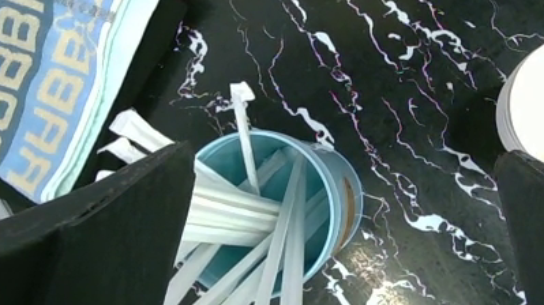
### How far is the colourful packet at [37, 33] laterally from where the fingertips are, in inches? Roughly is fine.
11 left

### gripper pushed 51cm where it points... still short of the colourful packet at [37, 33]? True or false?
false

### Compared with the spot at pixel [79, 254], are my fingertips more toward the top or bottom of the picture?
top

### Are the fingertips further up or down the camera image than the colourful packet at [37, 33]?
down

